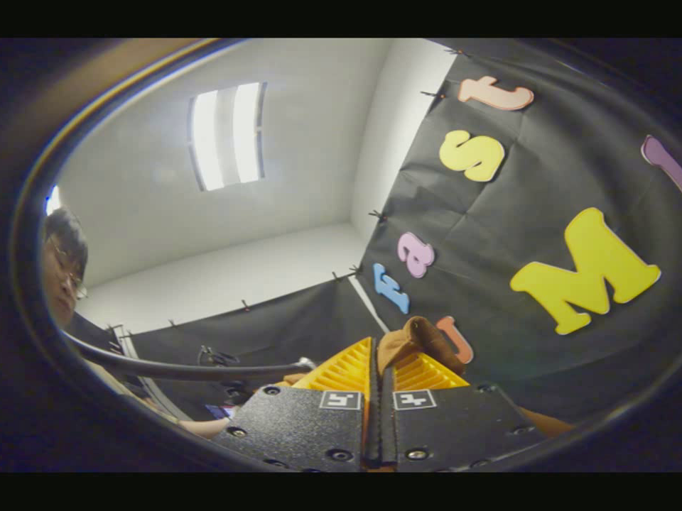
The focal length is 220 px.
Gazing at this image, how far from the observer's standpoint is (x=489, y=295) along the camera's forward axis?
55.5 centimetres

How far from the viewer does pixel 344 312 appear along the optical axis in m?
1.23

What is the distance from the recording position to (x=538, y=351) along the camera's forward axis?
14.35 inches

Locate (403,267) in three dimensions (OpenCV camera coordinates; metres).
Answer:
(0.274, 0.057, 0.918)

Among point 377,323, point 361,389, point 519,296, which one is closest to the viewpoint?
point 361,389

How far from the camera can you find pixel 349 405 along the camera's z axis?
5.9 centimetres

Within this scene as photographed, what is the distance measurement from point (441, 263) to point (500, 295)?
26.4 cm

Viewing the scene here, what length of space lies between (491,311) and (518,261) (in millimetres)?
235

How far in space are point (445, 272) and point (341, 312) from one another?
0.73 m

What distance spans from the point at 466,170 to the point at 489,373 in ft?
2.60

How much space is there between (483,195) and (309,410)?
62.9 cm

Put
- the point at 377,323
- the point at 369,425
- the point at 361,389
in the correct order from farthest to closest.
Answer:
1. the point at 377,323
2. the point at 361,389
3. the point at 369,425

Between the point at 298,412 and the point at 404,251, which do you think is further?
the point at 404,251

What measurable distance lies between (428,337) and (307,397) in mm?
91

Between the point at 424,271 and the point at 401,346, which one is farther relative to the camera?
the point at 424,271

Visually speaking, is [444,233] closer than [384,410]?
No

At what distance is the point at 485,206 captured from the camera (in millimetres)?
479

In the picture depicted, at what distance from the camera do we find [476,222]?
533 millimetres

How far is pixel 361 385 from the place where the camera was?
0.08 meters

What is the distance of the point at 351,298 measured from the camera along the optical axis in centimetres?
119.4

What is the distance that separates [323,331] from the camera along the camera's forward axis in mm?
1333

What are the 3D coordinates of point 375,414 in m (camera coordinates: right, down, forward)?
(0.010, 0.068, 0.058)

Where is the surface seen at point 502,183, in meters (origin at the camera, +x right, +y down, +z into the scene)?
(0.393, -0.225, 0.395)
